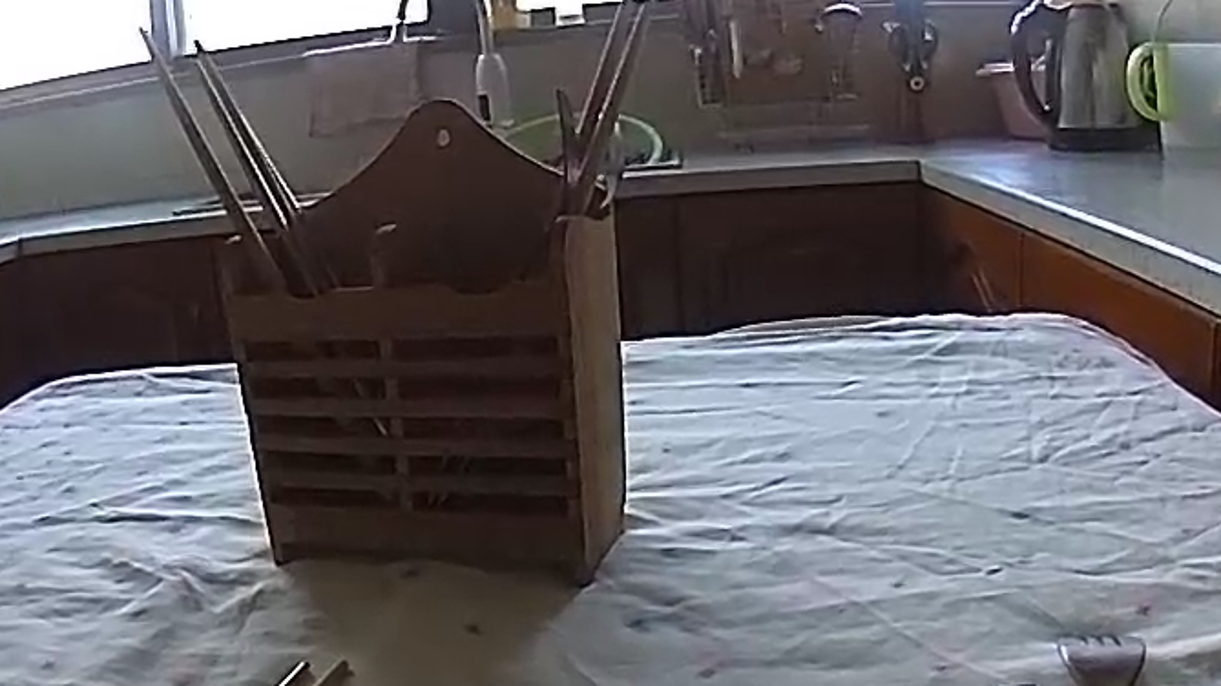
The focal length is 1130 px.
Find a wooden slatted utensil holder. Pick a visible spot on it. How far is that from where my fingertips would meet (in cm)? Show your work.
Where the fingertips would meet: pixel (488, 671), depth ≈ 12.9 cm
Wooden slatted utensil holder: pixel (438, 404), depth ≈ 43.0 cm
Forward = object depth - fingertip depth = 43.0 - 12.9 = 30.1 cm
Right of the fingertips ≈ -1.6 cm
Down from the fingertips ≈ -2.0 cm
Distance = √(forward² + right² + down²) = √(30.1² + (-1.6)² + (-2.0)²) = 30.2 cm
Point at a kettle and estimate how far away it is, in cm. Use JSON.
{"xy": [1068, 42], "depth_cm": 146.4}
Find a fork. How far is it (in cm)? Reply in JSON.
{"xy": [1108, 659], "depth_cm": 28.7}
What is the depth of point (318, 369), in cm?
44.4
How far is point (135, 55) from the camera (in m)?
2.428
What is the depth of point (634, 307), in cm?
161.1
